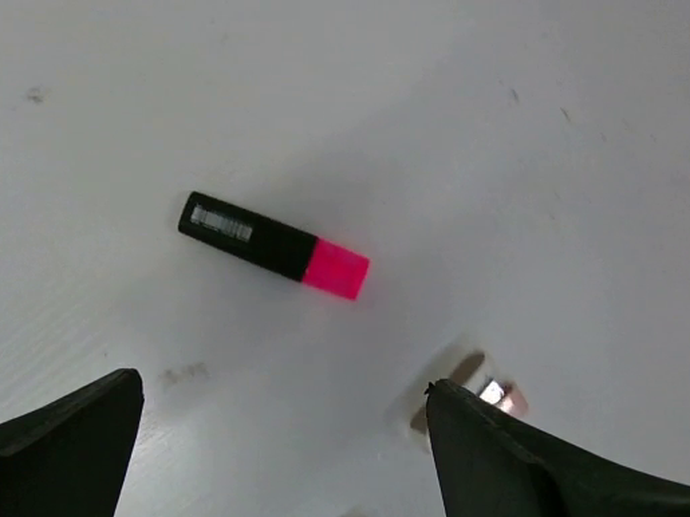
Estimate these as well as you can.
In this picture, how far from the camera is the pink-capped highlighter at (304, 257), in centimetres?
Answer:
Looks like 28 cm.
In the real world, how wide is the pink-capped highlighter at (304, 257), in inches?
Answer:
Somewhere near 1 in.
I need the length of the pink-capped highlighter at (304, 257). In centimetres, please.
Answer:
10 cm or so.
